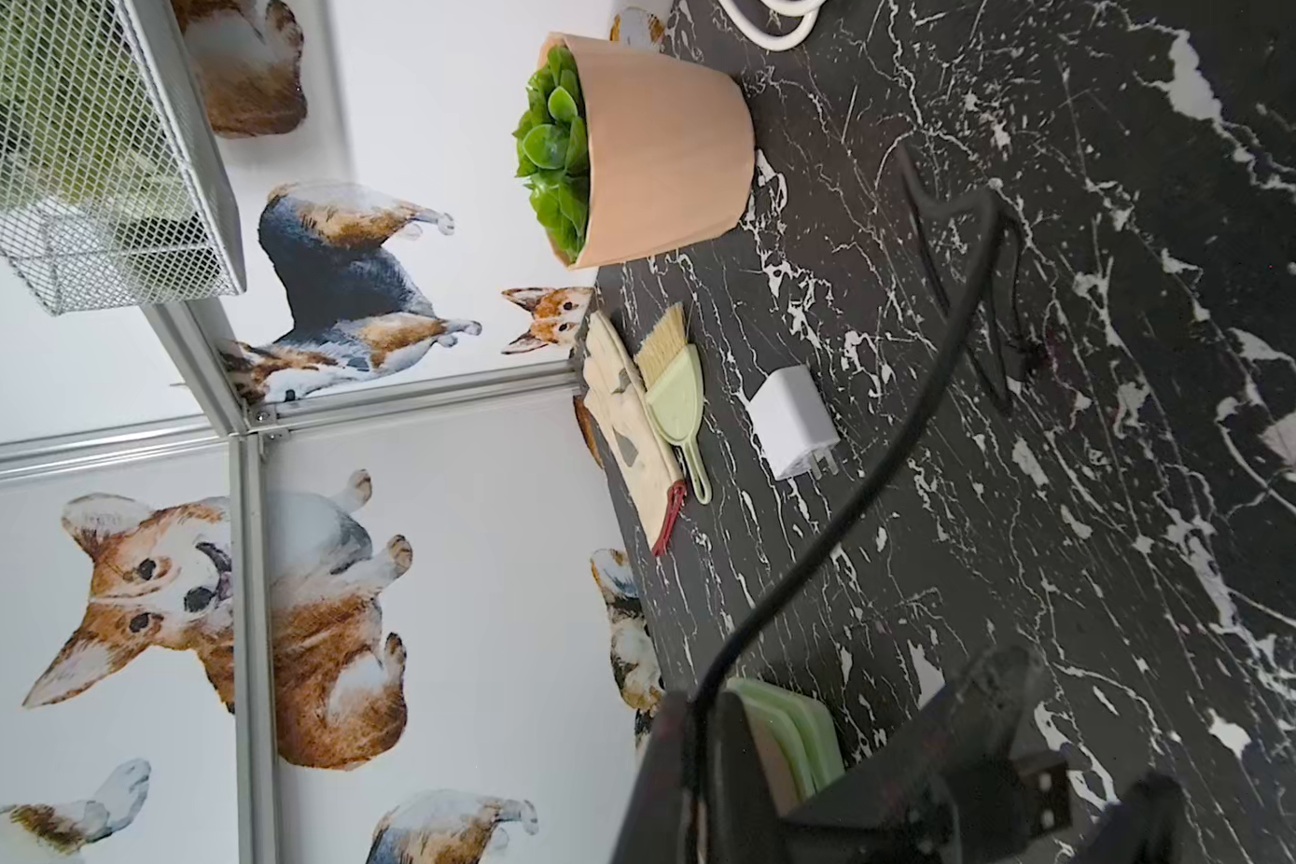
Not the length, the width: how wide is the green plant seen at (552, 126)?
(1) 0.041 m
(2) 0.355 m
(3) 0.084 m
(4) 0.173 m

(1) 0.041 m

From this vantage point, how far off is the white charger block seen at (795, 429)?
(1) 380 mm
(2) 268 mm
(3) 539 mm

(1) 380 mm

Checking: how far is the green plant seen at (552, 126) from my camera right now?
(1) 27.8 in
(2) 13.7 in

(2) 13.7 in

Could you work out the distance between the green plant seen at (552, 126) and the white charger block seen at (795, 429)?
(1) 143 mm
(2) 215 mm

(2) 215 mm

